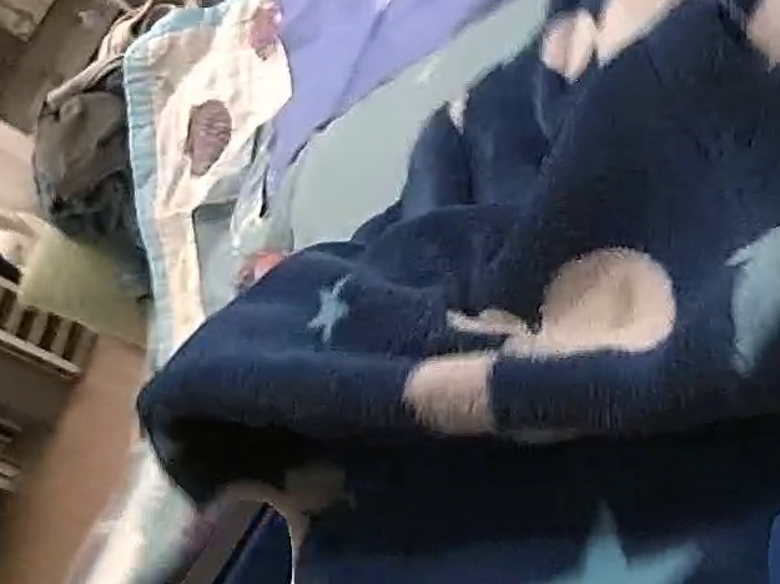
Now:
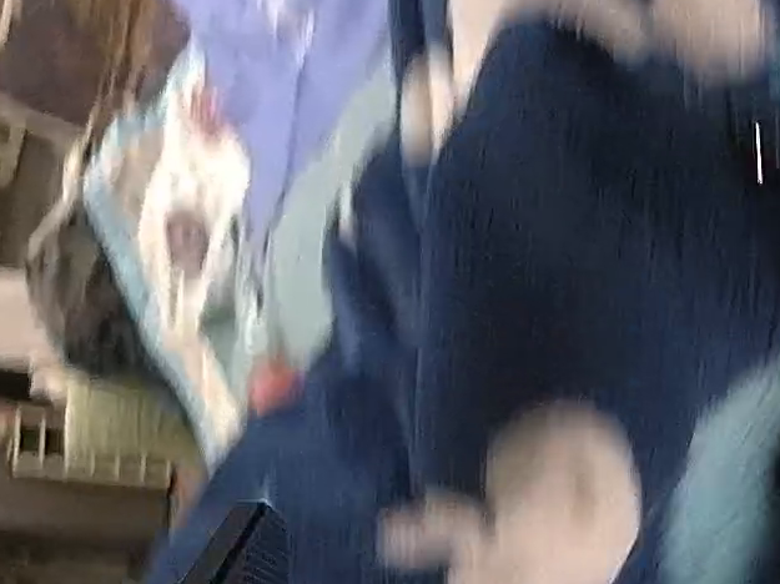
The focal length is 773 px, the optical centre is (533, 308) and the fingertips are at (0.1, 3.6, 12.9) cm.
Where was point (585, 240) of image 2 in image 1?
[681, 144]
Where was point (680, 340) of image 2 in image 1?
[736, 206]
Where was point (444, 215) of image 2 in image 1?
[588, 110]
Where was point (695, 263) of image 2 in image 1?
[756, 160]
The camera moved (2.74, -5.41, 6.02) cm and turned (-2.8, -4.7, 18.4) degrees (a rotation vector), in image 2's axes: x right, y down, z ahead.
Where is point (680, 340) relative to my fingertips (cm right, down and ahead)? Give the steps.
Same point in image 1: (736, 206)
Lens distortion: small
Without the rotation = (736, 206) rotated by (2.8, 4.7, -18.4) degrees = (756, 94)
Disparity in y = 94 - 340 = -246 px
Pixels from centre = 94 - 308 = -214 px
Depth = (focal length * move down - pixels from centre * move ahead) / disparity = (773 * (-5.41) - (-214) * 6.02) / (-246) = (-4181.93 - (-1288.28)) / (-246) = -2893.65 / (-246) = 11.8 cm
Right of the camera = (x - centre x) * depth / focal length = (680 - 533) * 11.8 / 773 = 2.2 cm
Down from the camera = (y - centre y) * depth / focal length = (340 - 308) * 11.8 / 773 = 0.5 cm
Offset = (right, down, depth) - fingertips = (2.2, 0.5, 11.8) - (0.1, 3.6, 12.9) = (2.1, -3.1, -1.1) cm
Is that point where the fingertips would close? no
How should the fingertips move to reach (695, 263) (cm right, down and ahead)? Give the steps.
Same point in image 1: (756, 160)
Lens distortion: small
Without the rotation = (756, 160) rotated by (2.8, 4.7, -18.4) degrees = (762, 41)
Disparity in y = 41 - 263 = -222 px
Pixels from centre = 41 - 308 = -267 px
Depth = (focal length * move down - pixels from centre * move ahead) / disparity = (773 * (-5.41) - (-267) * 6.02) / (-222) = (-4181.93 - (-1607.34)) / (-222) = -2574.59 / (-222) = 11.6 cm
Right of the camera = (x - centre x) * depth / focal length = (695 - 533) * 11.6 / 773 = 2.4 cm
Down from the camera = (y - centre y) * depth / focal length = (263 - 308) * 11.6 / 773 = -0.7 cm
Offset = (right, down, depth) - fingertips = (2.4, -0.7, 11.6) - (0.1, 3.6, 12.9) = (2.3, -4.3, -1.3) cm
Is that point where the fingertips would close? no
